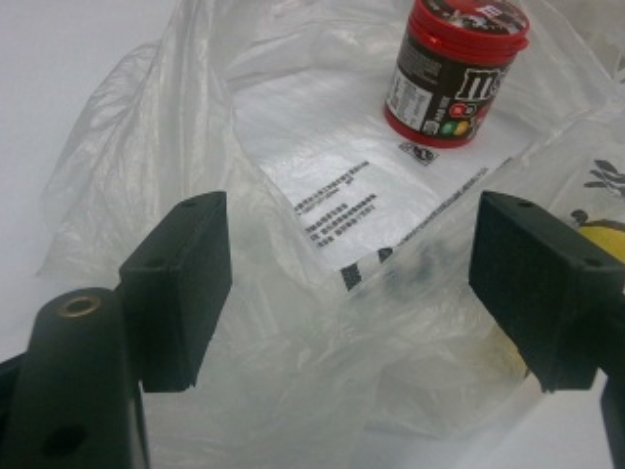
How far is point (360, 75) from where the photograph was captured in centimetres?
30.5

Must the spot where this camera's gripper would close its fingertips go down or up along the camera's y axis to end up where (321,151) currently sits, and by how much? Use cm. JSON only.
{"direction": "up", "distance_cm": 4.5}

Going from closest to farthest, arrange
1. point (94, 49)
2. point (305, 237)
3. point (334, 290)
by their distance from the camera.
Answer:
1. point (334, 290)
2. point (305, 237)
3. point (94, 49)

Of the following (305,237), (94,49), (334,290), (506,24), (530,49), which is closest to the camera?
(334,290)

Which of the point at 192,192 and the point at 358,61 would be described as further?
the point at 358,61

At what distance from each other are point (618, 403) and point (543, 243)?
0.03 meters

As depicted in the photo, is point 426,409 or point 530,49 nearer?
point 426,409

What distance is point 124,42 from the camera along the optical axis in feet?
1.03

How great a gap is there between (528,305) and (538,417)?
108mm

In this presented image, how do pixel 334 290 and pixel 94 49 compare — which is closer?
pixel 334 290

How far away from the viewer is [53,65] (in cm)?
28.2

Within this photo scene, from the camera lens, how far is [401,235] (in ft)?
0.71

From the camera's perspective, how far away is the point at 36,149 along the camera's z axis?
23.0 centimetres

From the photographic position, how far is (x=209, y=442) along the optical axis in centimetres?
11.8

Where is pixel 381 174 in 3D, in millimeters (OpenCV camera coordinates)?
(40, -35, 246)

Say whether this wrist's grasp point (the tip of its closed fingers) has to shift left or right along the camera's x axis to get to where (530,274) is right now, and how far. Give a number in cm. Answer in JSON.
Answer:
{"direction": "right", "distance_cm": 3.7}

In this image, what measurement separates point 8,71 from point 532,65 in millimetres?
337

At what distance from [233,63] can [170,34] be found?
0.363 feet

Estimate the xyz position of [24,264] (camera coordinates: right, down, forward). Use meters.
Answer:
(-0.123, 0.013, 0.184)

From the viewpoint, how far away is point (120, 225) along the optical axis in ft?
0.47

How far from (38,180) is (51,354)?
0.19 metres

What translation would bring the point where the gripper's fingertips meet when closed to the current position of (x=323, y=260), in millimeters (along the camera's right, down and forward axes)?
(-3, 17, 87)

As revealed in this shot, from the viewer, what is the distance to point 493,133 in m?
0.28

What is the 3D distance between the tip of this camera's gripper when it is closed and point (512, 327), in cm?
4.7

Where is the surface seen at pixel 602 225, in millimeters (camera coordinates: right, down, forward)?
(131, -4, 187)

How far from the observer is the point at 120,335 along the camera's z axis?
0.213 feet

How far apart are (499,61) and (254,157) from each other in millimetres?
143
